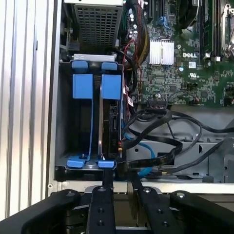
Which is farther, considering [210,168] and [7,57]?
[7,57]

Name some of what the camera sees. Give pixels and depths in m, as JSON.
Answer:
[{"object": "white logo", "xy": [192, 54], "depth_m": 0.363}]

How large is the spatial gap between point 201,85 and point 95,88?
0.768ft

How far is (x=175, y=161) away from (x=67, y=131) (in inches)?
6.10

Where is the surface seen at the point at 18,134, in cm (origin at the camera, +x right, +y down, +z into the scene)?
(-17.9, 3.2, 34.0)

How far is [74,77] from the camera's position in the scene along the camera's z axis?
20.3cm

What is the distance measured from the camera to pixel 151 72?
1.158 ft

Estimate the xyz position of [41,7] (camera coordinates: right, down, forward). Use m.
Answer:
(-0.145, -0.210, 0.362)

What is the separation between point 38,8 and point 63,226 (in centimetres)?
39.5

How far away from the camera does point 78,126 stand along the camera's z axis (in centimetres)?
33.9

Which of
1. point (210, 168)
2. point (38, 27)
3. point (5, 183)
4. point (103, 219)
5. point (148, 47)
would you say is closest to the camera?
point (103, 219)

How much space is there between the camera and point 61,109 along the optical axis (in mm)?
216

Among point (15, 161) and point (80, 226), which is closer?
point (80, 226)

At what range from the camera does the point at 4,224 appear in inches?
2.86

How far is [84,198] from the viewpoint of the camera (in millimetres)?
103

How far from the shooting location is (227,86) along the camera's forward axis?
0.370 m

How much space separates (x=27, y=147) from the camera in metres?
0.340

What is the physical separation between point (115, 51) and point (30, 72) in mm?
177
